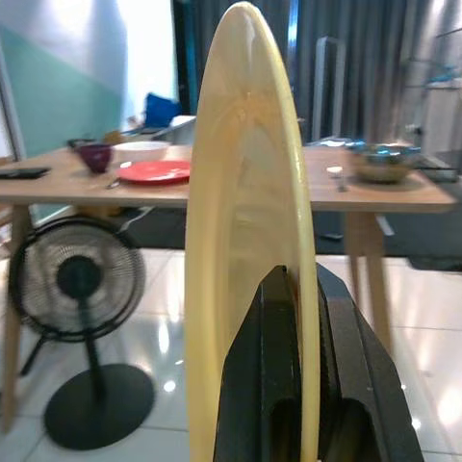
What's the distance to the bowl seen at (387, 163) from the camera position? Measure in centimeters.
87.9 cm

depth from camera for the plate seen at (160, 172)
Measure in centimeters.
93.1 cm

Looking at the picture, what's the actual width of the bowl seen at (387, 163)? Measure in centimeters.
13.4 cm

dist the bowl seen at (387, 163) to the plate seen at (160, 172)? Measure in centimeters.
52.9 cm

